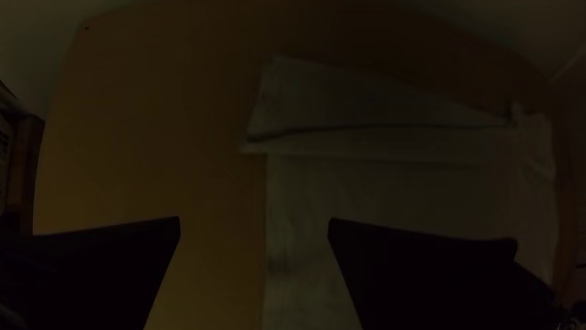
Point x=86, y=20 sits 10 in from the camera.
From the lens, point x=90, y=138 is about 9 in away.
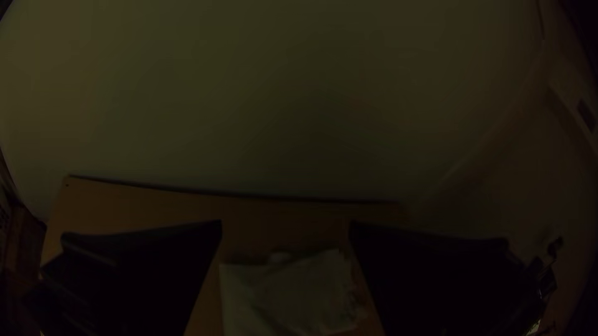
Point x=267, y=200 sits 23 in from the camera.
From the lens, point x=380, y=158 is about 24 in away.
